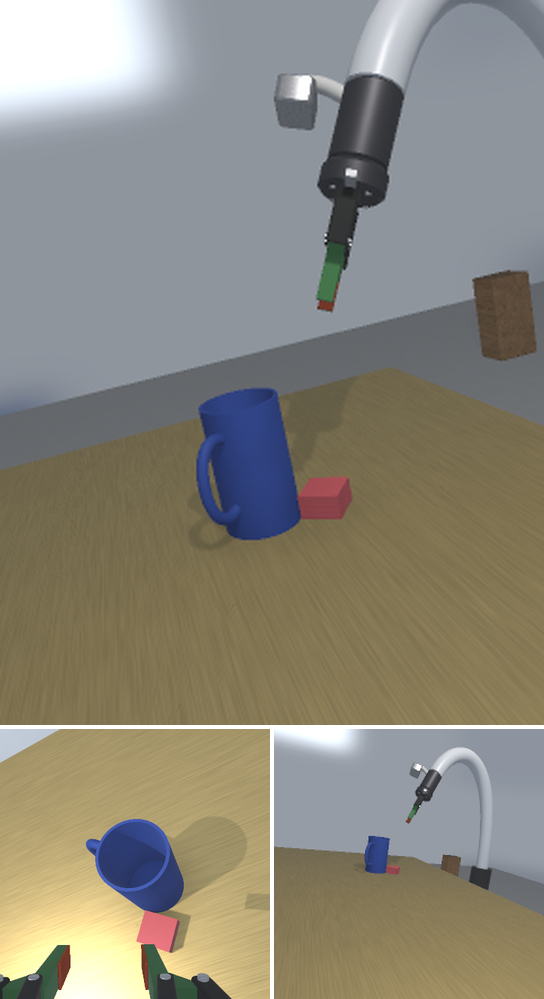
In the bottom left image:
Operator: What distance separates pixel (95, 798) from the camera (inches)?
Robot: Approximately 16.5 inches.
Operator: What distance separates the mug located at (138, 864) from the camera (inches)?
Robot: Approximately 13.9 inches.
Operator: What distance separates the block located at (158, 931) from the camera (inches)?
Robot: Approximately 12.3 inches.
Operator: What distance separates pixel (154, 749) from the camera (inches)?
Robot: Approximately 16.5 inches.
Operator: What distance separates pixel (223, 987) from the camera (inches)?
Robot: Approximately 11.7 inches.
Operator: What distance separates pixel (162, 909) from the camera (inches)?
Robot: Approximately 12.8 inches.
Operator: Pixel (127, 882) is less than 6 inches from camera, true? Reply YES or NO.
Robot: NO
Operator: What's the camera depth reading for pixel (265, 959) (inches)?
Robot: Close to 11.7 inches.
